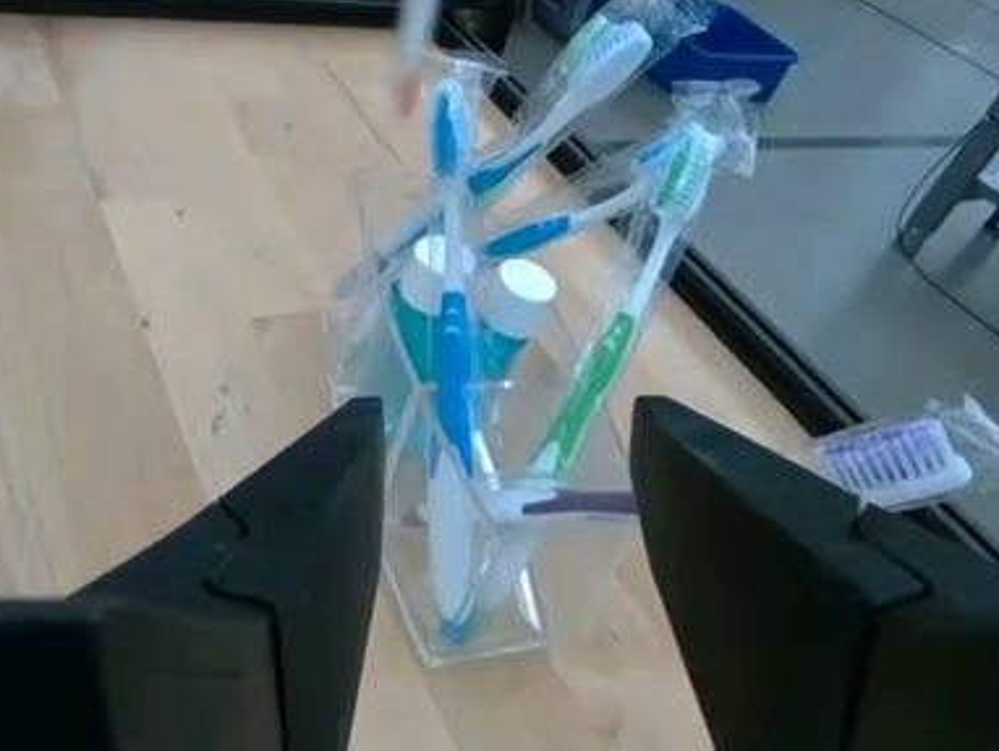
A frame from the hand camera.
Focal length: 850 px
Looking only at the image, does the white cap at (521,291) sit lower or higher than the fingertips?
higher
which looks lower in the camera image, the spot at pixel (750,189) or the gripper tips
the gripper tips
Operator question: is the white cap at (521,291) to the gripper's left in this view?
no
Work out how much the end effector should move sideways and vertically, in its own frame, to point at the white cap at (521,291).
2.3 centimeters right, 5.2 centimeters down
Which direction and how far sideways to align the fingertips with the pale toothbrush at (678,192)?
7.1 centimeters right
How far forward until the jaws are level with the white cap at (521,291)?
18.3 centimeters
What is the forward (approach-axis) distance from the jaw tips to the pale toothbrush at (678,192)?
17.0 centimeters
